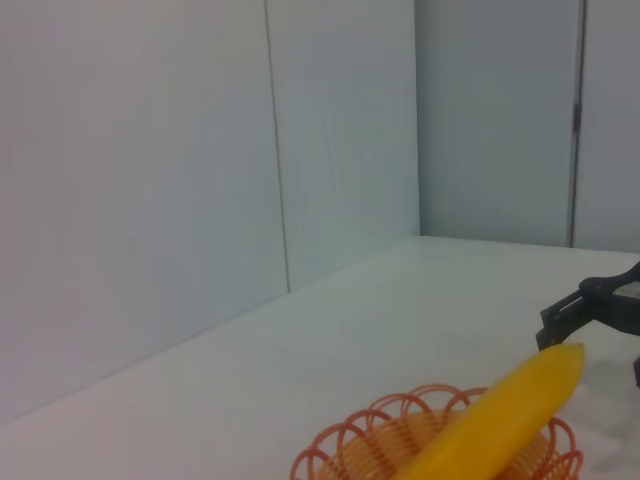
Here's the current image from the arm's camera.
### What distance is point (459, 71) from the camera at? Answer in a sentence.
Point (459, 71) has a depth from the camera of 0.990 m.

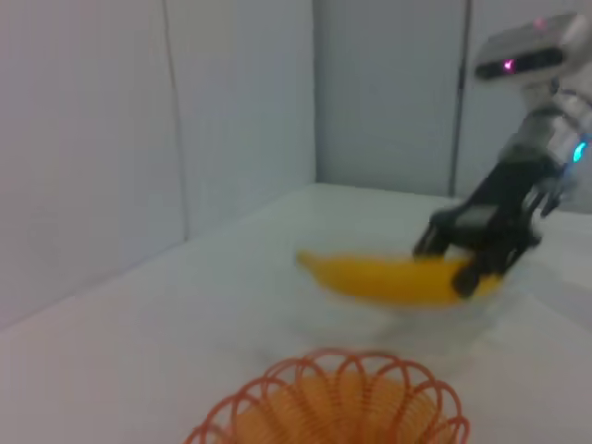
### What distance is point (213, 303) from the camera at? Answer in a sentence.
Point (213, 303) has a depth from the camera of 0.572 m.

